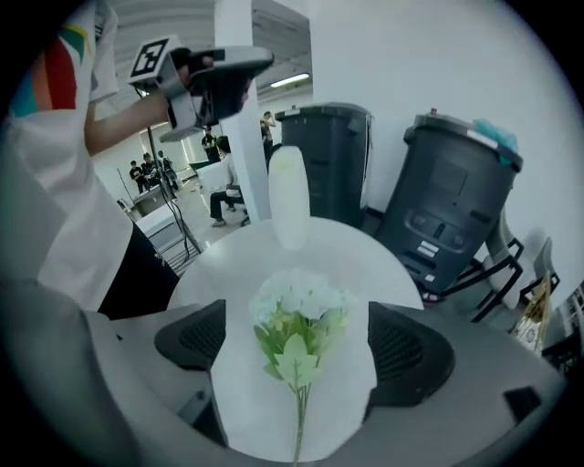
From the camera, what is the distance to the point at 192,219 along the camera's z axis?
2245 mm

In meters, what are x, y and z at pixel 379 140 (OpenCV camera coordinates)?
(0.799, -0.871, 1.017)

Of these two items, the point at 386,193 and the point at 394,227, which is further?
the point at 386,193

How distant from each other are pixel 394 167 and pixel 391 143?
0.223 m

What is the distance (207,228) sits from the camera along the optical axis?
6.594ft

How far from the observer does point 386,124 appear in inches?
34.80

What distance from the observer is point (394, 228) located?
26.85 inches

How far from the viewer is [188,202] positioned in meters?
2.777

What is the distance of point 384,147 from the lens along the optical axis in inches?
40.06

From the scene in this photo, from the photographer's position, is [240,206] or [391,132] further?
[240,206]

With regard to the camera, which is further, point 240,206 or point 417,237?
point 240,206

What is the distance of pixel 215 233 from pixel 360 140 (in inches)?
81.41

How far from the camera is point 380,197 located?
4.350 feet

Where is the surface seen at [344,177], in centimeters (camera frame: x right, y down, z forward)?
(33.1, -36.8, 82.5)

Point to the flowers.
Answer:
[298, 315]

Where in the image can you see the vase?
(289, 196)

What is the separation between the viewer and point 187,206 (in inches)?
103.11

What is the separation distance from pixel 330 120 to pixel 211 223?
223.2 centimetres

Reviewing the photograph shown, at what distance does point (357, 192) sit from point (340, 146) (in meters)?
0.413
